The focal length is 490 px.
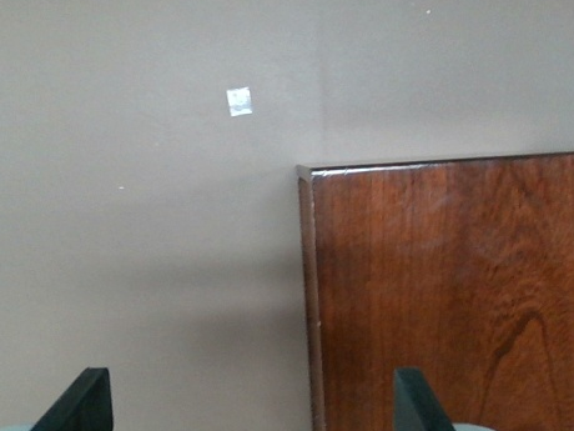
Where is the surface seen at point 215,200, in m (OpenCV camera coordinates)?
(-0.083, -0.017, 0.555)

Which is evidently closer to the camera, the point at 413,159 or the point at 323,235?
the point at 323,235

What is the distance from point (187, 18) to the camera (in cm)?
53.2

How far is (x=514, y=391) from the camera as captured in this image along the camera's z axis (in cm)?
37.0

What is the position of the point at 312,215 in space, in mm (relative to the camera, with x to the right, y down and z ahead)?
(18, 0, 355)

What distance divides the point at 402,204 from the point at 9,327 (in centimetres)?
48.9

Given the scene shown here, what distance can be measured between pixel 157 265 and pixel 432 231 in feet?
1.09

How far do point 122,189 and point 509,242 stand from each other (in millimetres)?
404

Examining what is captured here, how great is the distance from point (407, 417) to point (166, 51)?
496 mm

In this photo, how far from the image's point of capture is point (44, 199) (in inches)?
21.56

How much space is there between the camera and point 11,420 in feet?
1.88

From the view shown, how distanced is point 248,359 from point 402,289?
280mm

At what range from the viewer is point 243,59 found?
53.9cm

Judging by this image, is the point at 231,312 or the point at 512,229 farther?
the point at 231,312

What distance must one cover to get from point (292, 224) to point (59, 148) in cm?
28.3

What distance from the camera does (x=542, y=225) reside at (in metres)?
0.36

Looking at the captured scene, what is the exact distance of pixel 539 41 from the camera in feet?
1.80

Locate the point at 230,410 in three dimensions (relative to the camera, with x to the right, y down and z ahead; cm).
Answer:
(-6.9, 23.6, 58.2)

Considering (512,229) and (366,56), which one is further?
(366,56)

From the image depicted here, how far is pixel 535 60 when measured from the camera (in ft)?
1.80

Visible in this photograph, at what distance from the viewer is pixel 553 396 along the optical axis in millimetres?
372
